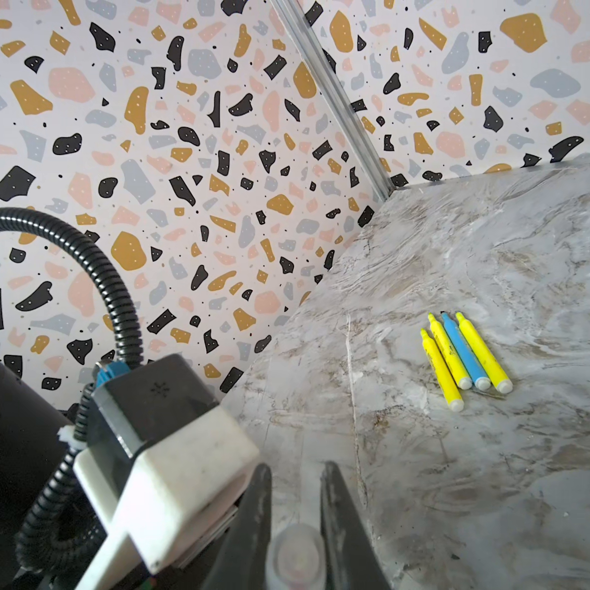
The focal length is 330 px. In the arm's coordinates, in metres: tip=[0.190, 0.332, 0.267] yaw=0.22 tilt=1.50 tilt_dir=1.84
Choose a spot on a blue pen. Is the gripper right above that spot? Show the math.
Blue pen: pixel (465, 353)
Going straight down, the gripper lands at: (292, 481)
Gap right in the picture ≈ 0.065 m
Gap up in the picture ≈ 0.230 m
Picture right, in the arm's axes = (cos(yaw), sin(yaw)) = (cos(0.22), sin(0.22)) = (0.976, 0.218)
Picture up, in the arm's axes = (-sin(yaw), cos(yaw)) = (-0.218, 0.976)
Move = gap right * picture right + gap up * picture up = 0.065 * (0.976, 0.218) + 0.230 * (-0.218, 0.976) = (0.013, 0.239) m
New position = tip + move = (0.190, 0.332) + (0.013, 0.239) = (0.203, 0.571) m
Distance to move = sqrt(0.013^2 + 0.239^2) = 0.239 m
Lined up (within 0.02 m)? 0.239 >= 0.02, so no
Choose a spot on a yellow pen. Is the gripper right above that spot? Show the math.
Yellow pen: pixel (501, 382)
Going straight down, the gripper lands at: (292, 481)
Gap right in the picture ≈ 0.079 m
Gap up in the picture ≈ 0.181 m
Picture right, in the arm's axes = (cos(yaw), sin(yaw)) = (cos(0.22), sin(0.22)) = (0.976, 0.218)
Picture up, in the arm's axes = (-sin(yaw), cos(yaw)) = (-0.218, 0.976)
Move = gap right * picture right + gap up * picture up = 0.079 * (0.976, 0.218) + 0.181 * (-0.218, 0.976) = (0.038, 0.194) m
New position = tip + move = (0.190, 0.332) + (0.038, 0.194) = (0.228, 0.526) m
Distance to move = sqrt(0.038^2 + 0.194^2) = 0.198 m
Lined up (within 0.02 m)? 0.198 >= 0.02, so no
